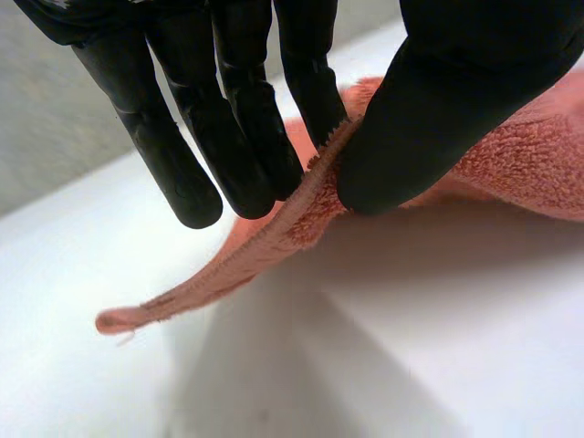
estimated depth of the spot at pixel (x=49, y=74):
0.550 meters
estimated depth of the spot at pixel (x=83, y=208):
0.513 meters
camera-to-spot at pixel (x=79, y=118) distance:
0.589 meters
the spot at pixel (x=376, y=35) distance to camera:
0.768 meters
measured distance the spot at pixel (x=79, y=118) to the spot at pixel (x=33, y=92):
0.069 meters
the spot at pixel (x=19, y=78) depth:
0.535 meters
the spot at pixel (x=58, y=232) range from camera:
0.478 meters
